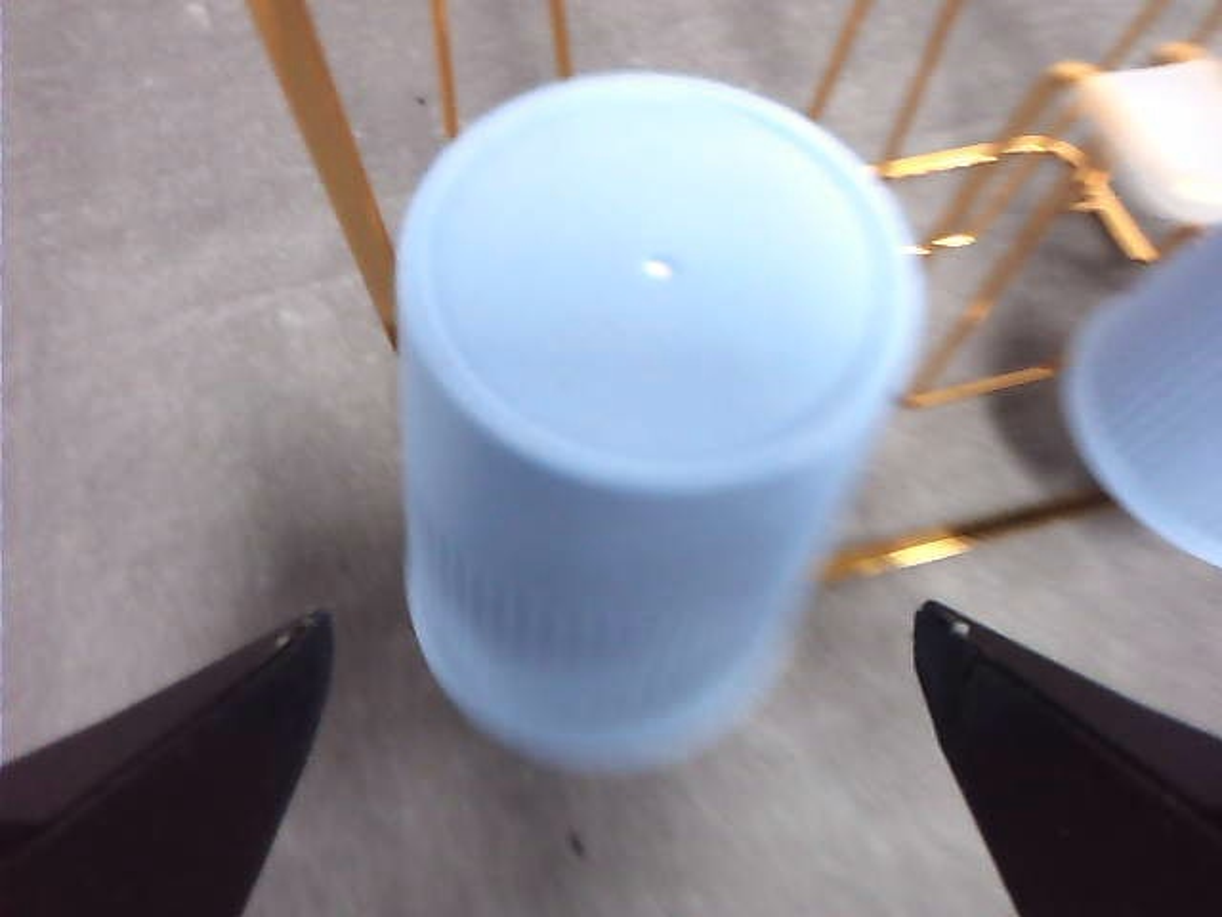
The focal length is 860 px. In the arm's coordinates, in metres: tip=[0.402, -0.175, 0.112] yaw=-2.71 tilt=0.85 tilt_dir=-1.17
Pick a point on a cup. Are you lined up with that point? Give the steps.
Cup: at (648, 411)
Going straight down, the gripper lands at: (624, 635)
Error right in the picture: about 0.001 m
Error up in the picture: about 0.009 m
Picture right, in the arm's axes = (cos(yaw), sin(yaw)) = (cos(-2.71), sin(-2.71)) = (-0.908, -0.418)
Picture up, in the arm's axes = (-sin(yaw), cos(yaw)) = (0.418, -0.908)
Move = error right * picture right + error up * picture up = 0.001 * (-0.908, -0.418) + 0.009 * (0.418, -0.908) = (0.003, -0.009) m
Target = tip + move = (0.402, -0.175) + (0.003, -0.009) = (0.405, -0.184) m
Distance to move = sqrt(0.003^2 + (-0.009)^2) = 0.009 m
Lined up (within 0.02 m)? 0.009 < 0.02, so yes
